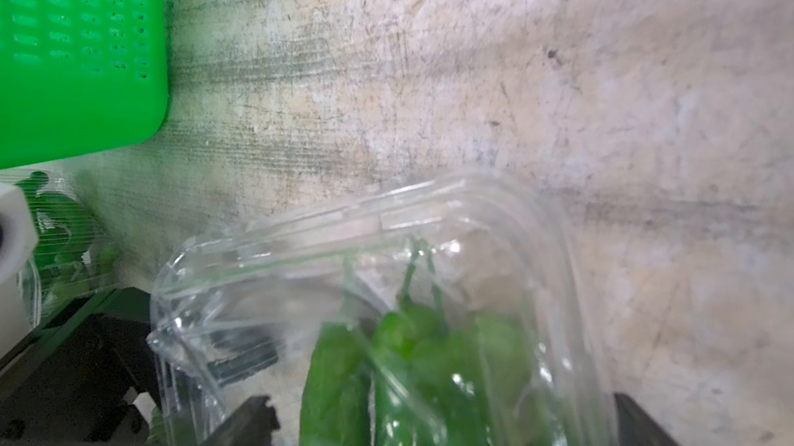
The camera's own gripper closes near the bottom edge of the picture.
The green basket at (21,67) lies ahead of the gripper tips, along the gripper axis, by 11.4cm.
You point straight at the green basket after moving 18.0cm left and 5.6cm up.
